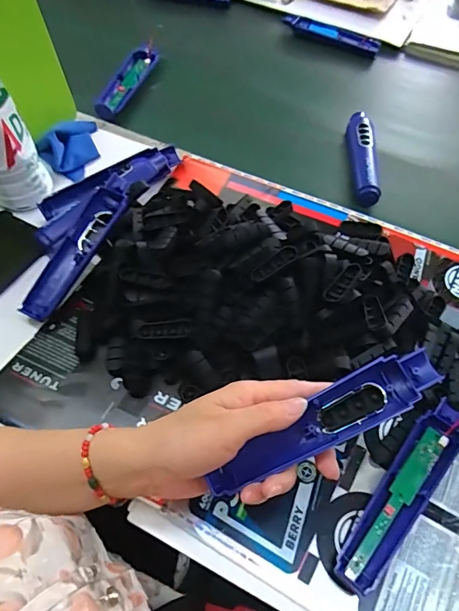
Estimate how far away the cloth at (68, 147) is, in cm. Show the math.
Opposite edges: (38, 152), (98, 152)
Real size ≈ 7.5 cm
Size in the image = 98 - 38 = 60 px
Focal length ≈ 440 px
Distance = focal length · real size / size in the image = 440 · 7.5 / 60 = 55.0 cm
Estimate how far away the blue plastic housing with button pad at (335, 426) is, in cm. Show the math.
Opposite edges: (204, 479), (433, 365)
Real size ≈ 17.9 cm
Size in the image = √((433 - 204)² + (479 - 365)²) = 256 px
Distance = focal length · real size / size in the image = 440 · 17.9 / 256 = 30.8 cm
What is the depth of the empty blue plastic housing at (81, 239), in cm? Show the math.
Opposite edges: (120, 184), (31, 319)
Real size ≈ 16.7 cm
Size in the image = √((120 - 31)² + (319 - 184)²) = 162 px
Distance = focal length · real size / size in the image = 440 · 16.7 / 162 = 45.4 cm
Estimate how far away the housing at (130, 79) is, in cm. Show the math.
Opposite edges: (152, 48), (98, 118)
Real size ≈ 12.8 cm
Size in the image = √((152 - 98)² + (118 - 48)²) = 88 px
Distance = focal length · real size / size in the image = 440 · 12.8 / 88 = 64.0 cm
